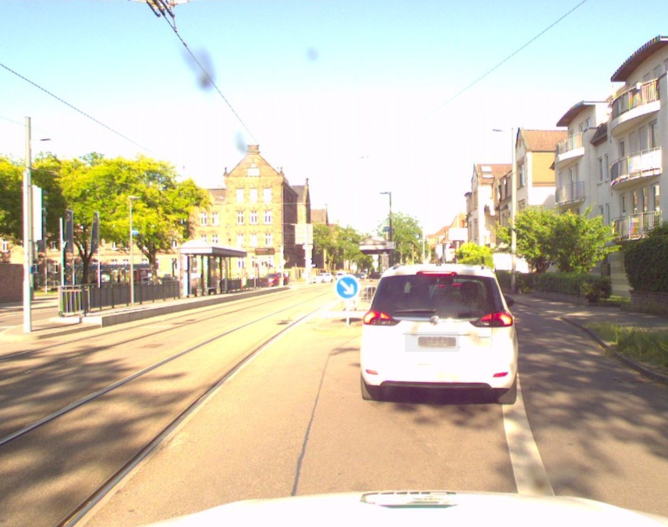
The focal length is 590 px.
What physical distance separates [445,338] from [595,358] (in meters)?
5.19

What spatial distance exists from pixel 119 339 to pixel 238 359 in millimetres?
5430

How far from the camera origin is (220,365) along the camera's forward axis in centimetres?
1011

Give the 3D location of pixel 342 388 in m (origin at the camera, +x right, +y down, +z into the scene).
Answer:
(0.18, 1.61, 7.72)

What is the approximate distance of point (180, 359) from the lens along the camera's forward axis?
36.0ft

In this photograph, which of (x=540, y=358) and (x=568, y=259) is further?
(x=568, y=259)

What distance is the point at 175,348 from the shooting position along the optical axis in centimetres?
1274

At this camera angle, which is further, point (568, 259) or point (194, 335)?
point (568, 259)

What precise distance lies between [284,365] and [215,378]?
1335mm

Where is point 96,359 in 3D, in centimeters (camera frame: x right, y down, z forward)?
(-431, 177, 1156)

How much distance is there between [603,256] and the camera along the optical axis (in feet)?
88.9

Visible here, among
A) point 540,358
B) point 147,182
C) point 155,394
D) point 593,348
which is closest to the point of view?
point 155,394

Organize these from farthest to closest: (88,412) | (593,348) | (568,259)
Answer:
(568,259), (593,348), (88,412)

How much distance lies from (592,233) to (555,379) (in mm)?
22621

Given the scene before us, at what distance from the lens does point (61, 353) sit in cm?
1273

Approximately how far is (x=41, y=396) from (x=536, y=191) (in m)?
45.7

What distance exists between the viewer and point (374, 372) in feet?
21.2

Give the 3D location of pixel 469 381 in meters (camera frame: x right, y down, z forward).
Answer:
(1.49, 1.24, 6.15)

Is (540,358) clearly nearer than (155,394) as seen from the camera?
No

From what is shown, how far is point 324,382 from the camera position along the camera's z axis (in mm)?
8290

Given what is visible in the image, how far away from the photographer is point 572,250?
28.4 metres

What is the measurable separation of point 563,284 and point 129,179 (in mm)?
43012

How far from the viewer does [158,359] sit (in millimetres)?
11183
